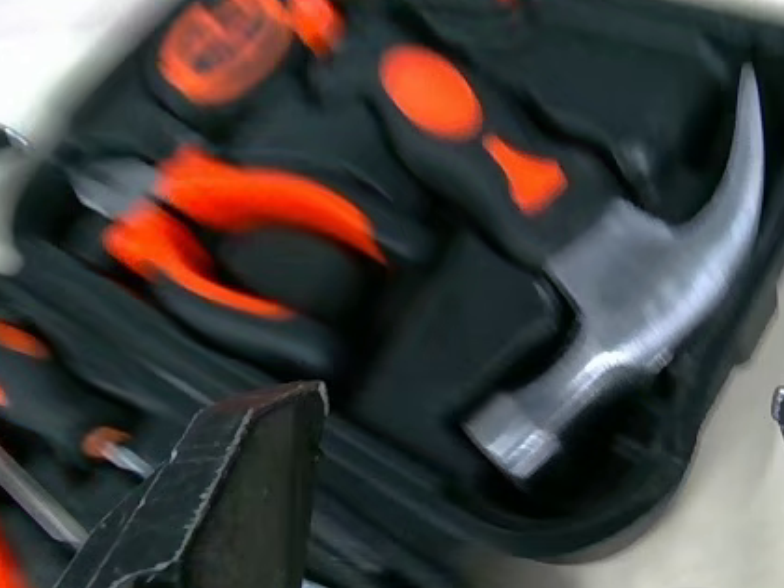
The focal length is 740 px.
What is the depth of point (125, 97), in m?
0.237
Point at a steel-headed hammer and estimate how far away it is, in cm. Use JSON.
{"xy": [634, 326], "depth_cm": 15.0}
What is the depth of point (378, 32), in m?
0.210
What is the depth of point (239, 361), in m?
0.177
